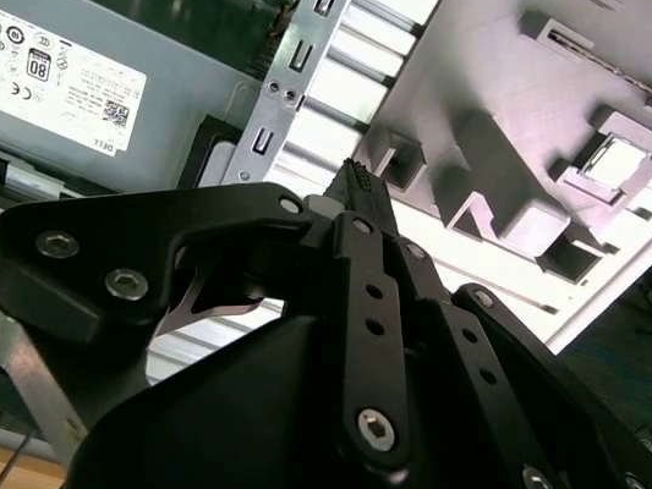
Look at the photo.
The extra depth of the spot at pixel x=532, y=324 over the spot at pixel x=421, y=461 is 16 inches.
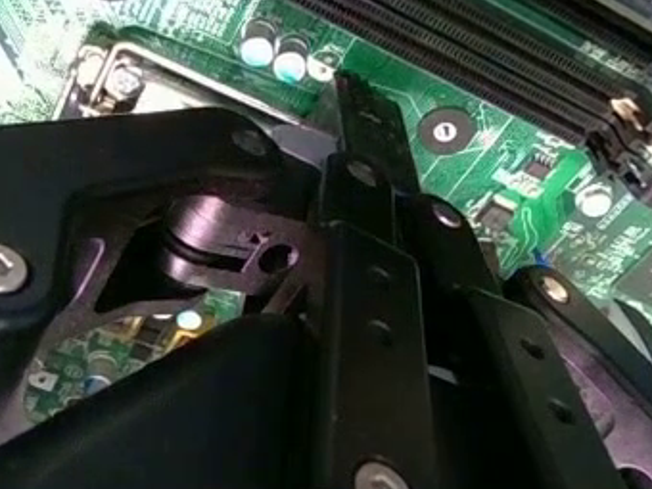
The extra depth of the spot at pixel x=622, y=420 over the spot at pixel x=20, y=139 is 1 inch.
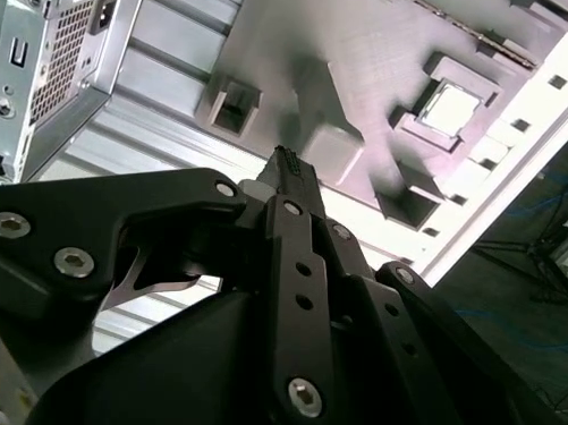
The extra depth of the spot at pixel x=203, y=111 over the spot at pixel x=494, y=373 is 10 inches.
